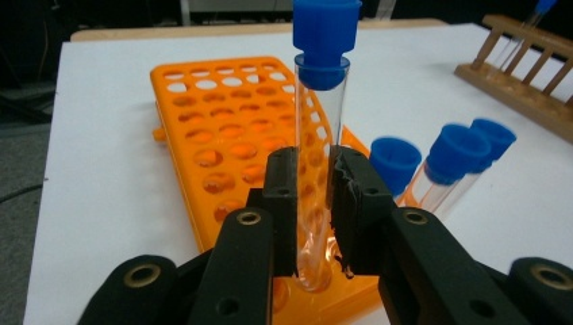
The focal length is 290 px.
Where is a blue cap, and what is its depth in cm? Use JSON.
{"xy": [460, 148], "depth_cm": 9.6}
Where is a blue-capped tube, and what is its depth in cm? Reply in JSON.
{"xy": [327, 69], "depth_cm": 6.7}
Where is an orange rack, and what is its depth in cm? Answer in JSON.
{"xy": [226, 98], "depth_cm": 23.5}
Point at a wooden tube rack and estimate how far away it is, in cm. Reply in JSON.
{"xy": [531, 100], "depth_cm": 38.4}
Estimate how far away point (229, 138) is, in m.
0.198
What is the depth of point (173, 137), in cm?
19.2
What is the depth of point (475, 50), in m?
0.544
